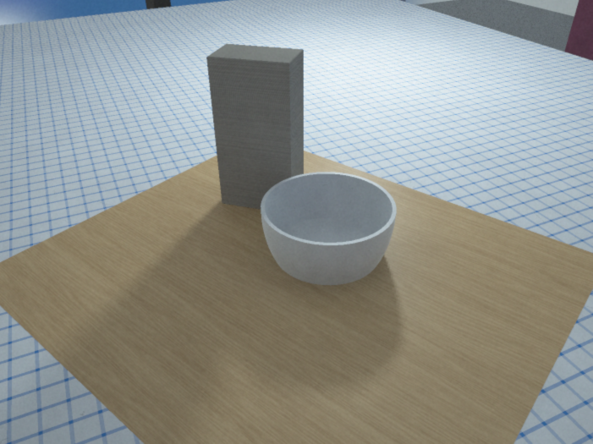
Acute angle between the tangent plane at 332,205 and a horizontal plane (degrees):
75°
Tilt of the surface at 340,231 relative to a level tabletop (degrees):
0°
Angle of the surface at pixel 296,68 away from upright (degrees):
0°
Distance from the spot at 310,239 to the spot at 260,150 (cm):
10 centimetres
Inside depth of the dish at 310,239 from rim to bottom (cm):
5 centimetres
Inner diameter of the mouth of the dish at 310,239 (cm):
11 centimetres
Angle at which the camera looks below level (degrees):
35°
